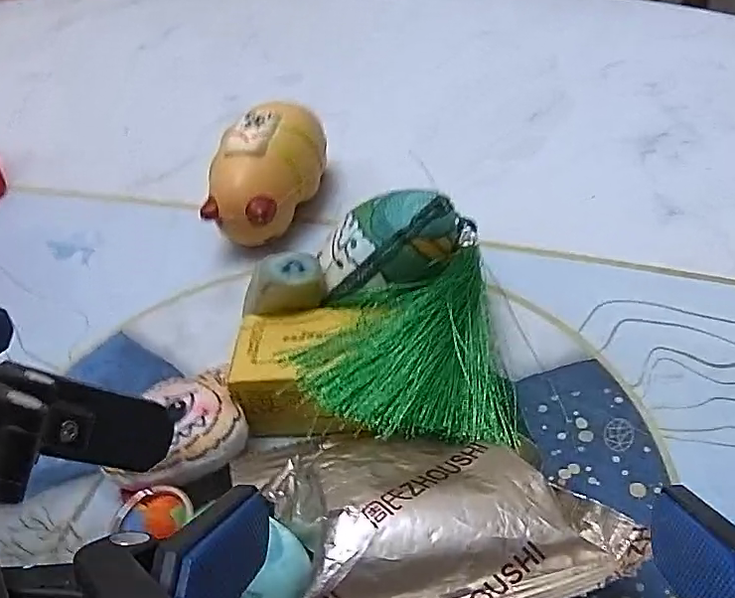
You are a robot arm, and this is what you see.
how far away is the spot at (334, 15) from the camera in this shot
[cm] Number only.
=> 51.1
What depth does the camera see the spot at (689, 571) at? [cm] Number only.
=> 10.5
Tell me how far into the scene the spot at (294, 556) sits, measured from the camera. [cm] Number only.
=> 18.6
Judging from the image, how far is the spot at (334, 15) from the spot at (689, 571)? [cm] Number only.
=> 48.2
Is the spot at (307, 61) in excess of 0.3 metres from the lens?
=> yes
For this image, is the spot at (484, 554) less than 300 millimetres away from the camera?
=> yes
